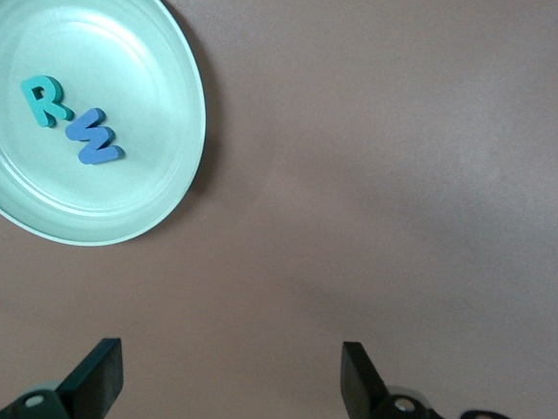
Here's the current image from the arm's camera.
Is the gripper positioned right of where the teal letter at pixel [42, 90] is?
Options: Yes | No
Yes
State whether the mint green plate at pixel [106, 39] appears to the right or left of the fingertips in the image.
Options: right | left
left
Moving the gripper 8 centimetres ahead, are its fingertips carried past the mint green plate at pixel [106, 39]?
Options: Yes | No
No
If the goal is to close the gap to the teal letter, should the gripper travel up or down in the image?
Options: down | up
up
